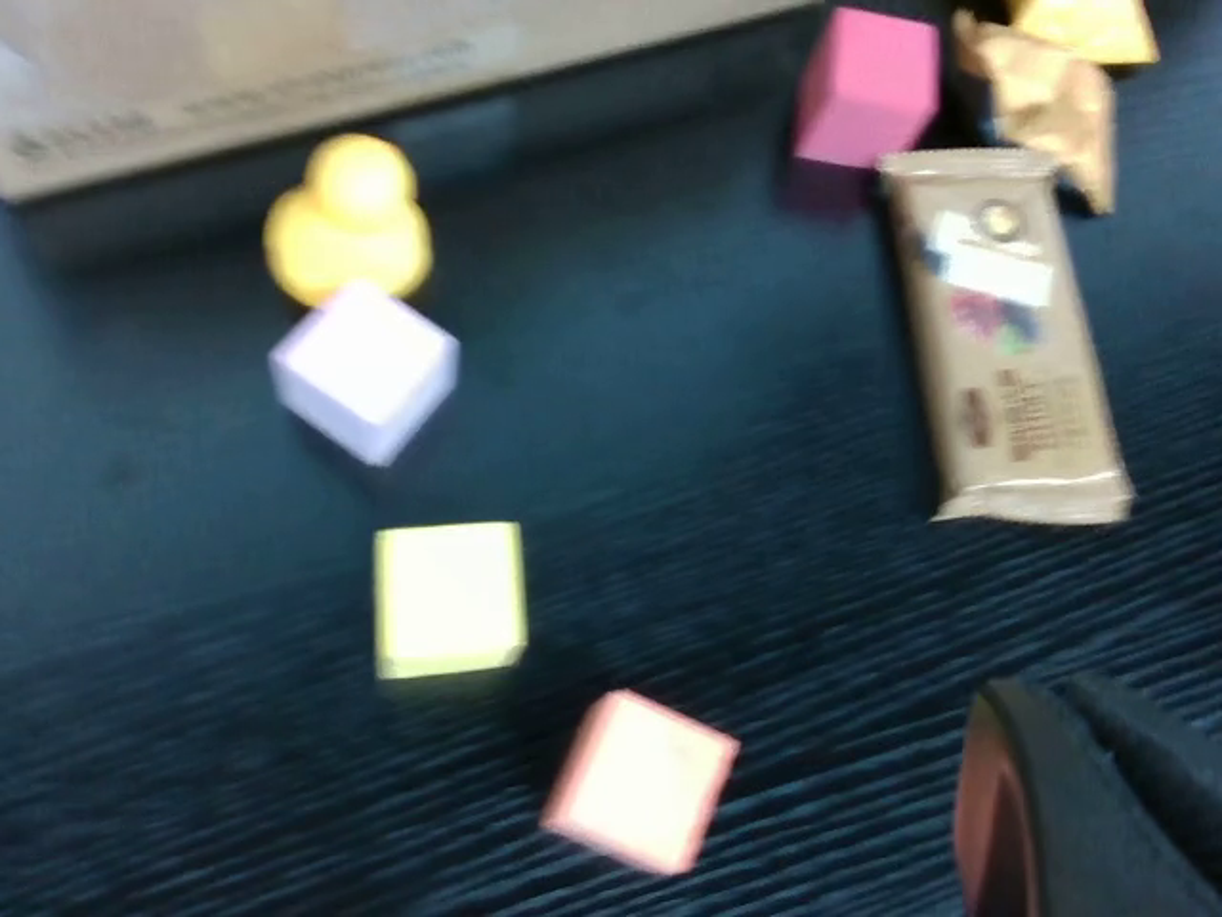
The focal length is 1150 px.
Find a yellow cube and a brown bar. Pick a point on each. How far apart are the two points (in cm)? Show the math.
Yellow cube: at (447, 597), depth: about 32.0 cm
Brown bar: at (1003, 335), depth: about 39.3 cm
Gap across the image: about 19.6 cm
Depth gap = 39.3 - 32.0 = 7.3 cm
Straight-line distance = sqrt(gap across the image^2 + depth gap^2) = sqrt(19.6^2 + 7.3^2) = 20.9 cm
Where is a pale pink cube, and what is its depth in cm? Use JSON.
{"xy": [640, 778], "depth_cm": 30.6}
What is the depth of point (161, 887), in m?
0.311
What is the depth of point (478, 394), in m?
0.378
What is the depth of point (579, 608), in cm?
35.6
